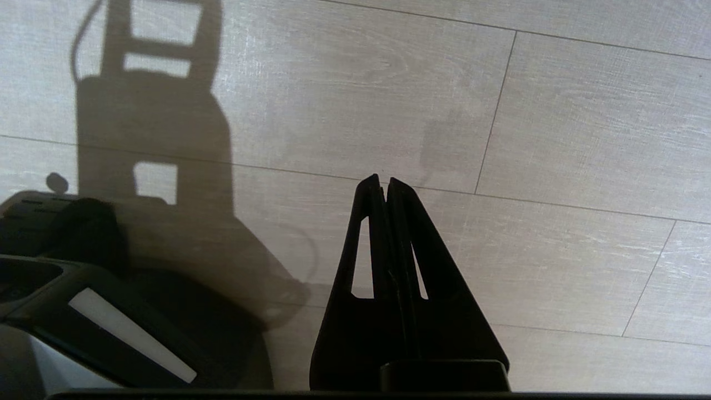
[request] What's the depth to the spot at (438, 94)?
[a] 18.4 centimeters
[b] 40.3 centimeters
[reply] [b]
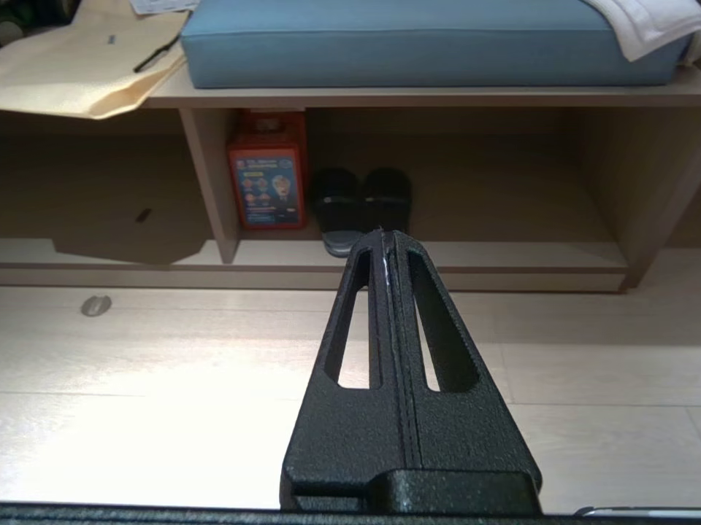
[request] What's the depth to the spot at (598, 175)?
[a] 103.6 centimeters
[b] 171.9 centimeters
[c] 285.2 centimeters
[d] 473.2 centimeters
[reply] [a]
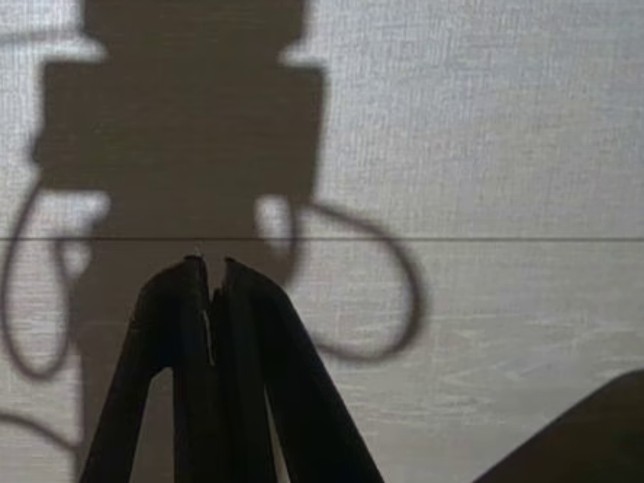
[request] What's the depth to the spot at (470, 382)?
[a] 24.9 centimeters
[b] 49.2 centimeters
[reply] [b]
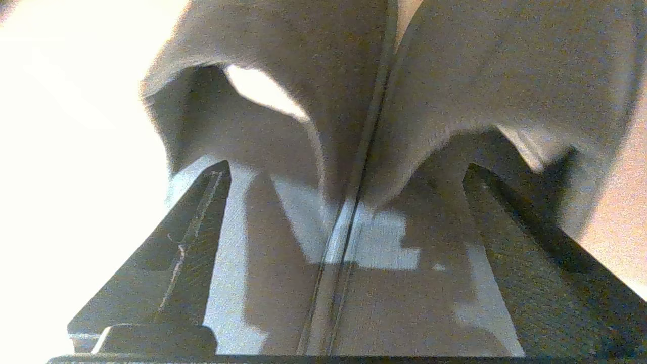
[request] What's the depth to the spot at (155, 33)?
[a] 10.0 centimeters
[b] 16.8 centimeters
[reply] [b]
